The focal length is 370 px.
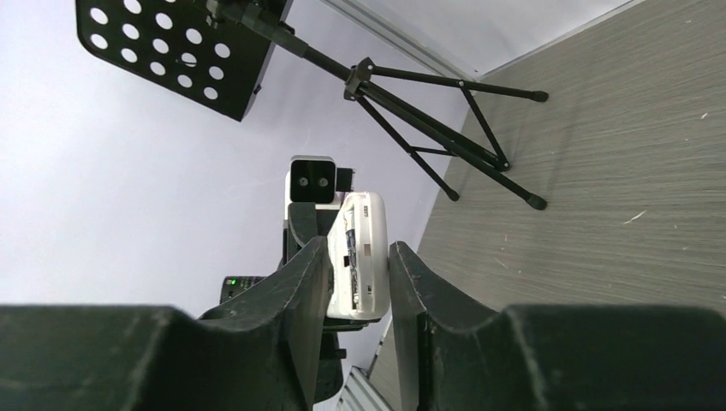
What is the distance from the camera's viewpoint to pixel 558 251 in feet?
1.554

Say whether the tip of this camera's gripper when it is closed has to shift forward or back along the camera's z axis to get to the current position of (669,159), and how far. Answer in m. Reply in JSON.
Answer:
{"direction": "forward", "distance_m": 0.248}

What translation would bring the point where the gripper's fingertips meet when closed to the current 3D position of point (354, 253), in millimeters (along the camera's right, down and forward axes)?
(-1, 2, 2)

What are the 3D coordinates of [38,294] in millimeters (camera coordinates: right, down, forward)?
(-552, 147, 618)

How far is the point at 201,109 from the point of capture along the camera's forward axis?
2.330 ft

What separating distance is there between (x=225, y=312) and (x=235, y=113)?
0.627m

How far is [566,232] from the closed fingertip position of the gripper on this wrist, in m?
0.421

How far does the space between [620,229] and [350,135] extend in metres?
0.549

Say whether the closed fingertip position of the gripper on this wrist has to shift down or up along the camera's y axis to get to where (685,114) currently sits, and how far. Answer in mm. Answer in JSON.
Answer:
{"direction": "up", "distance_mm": 118}

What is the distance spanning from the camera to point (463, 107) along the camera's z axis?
35.07 inches

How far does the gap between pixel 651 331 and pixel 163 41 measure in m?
0.666

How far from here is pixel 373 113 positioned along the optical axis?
582 millimetres

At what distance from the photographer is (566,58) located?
615 millimetres

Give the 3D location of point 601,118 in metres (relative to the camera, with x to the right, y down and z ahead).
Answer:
(0.322, -0.120, 0.500)

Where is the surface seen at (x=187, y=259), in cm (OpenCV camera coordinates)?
(-34.0, 10.0, 70.7)

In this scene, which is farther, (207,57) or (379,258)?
(207,57)

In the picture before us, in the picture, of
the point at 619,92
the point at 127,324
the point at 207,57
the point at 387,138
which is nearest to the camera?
the point at 127,324

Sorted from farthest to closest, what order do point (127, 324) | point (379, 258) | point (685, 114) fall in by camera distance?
point (685, 114) > point (379, 258) > point (127, 324)

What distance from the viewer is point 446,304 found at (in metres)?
0.082

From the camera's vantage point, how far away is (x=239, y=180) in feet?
2.425

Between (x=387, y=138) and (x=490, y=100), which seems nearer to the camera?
(x=490, y=100)

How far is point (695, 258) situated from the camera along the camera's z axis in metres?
0.339

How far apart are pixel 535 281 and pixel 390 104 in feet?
1.014

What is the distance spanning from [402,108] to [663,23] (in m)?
0.352

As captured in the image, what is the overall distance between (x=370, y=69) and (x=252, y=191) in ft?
1.185

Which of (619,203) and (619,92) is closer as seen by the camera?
(619,203)

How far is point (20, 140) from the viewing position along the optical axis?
0.611m
